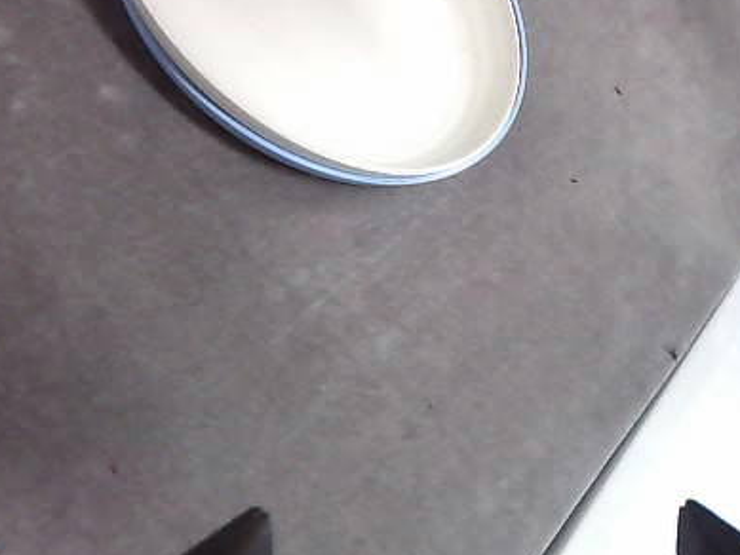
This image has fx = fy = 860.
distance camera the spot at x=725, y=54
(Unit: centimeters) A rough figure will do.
56
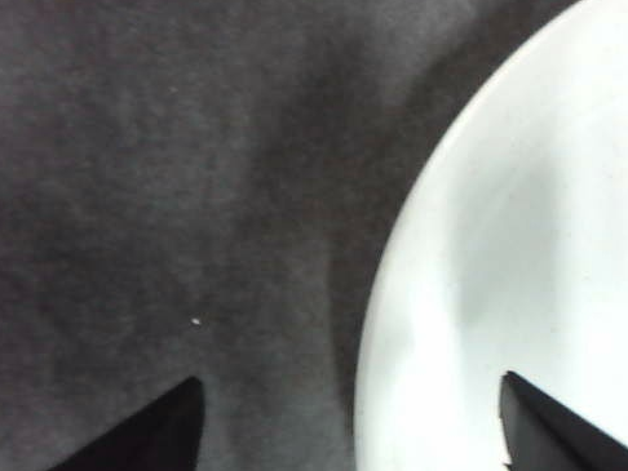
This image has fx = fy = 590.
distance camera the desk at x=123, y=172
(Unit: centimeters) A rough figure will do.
13
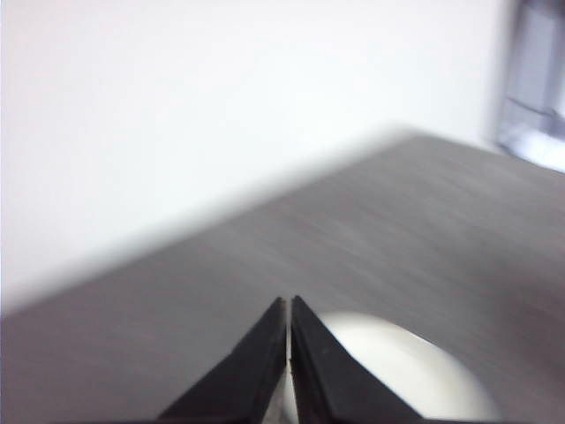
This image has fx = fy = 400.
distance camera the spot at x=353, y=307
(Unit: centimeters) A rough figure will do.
60
